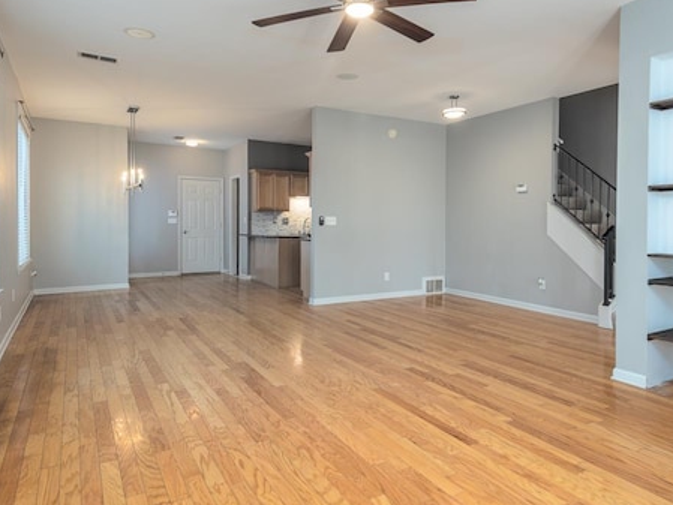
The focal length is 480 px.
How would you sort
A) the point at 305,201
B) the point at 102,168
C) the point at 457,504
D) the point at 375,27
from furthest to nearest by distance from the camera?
the point at 305,201 > the point at 102,168 > the point at 375,27 > the point at 457,504

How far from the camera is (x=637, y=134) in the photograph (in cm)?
320

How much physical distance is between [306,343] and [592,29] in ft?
12.1

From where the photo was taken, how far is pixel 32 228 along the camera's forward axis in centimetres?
769

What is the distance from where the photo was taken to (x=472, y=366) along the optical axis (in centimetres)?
374

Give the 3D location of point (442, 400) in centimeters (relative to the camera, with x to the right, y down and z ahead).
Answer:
(69, 96, 301)

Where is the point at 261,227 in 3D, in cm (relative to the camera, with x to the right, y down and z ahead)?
(-145, -50, 962)

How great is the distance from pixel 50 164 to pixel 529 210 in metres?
7.26

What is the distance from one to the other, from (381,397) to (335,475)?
1.00 m

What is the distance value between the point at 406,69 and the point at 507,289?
343 cm

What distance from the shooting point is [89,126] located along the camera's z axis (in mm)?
8097

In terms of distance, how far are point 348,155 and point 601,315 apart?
3.93 meters

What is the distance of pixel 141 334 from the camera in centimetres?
498

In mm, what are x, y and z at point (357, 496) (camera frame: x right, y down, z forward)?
(92, 1017, 1959)

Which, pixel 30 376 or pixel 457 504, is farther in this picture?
pixel 30 376

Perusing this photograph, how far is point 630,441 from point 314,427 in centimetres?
170

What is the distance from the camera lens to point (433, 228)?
7.65m

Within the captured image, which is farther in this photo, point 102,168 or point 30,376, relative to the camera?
point 102,168

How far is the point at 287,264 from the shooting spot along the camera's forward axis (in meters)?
8.53

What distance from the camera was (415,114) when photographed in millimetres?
7009

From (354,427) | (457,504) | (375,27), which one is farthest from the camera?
(375,27)

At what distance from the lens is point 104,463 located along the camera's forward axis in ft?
7.62

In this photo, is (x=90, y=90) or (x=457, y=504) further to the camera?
(x=90, y=90)
